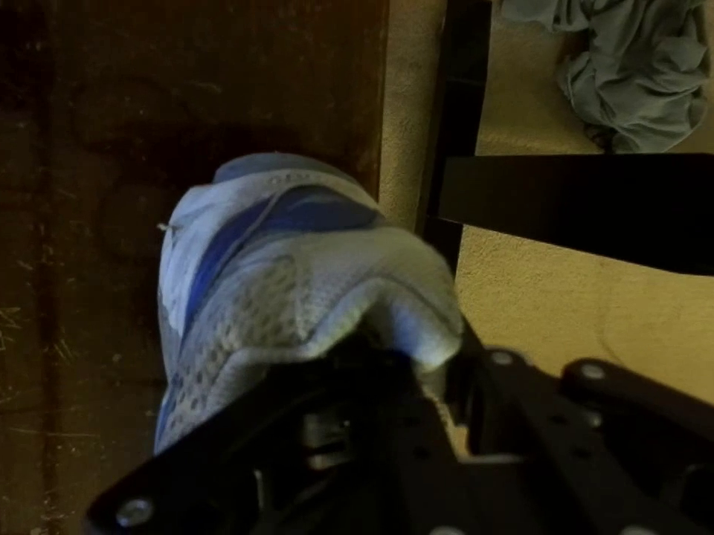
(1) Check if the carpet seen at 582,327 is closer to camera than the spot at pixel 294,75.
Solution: no
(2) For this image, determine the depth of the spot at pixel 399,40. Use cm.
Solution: It's 98.3 centimetres away.
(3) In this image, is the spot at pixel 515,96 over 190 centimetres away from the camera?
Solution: no
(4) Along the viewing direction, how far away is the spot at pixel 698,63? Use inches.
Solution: Estimated at 40.9 inches.
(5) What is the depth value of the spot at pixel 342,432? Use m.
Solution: Depth: 0.122 metres.
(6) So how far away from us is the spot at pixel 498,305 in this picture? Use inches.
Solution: About 45.7 inches from the camera.
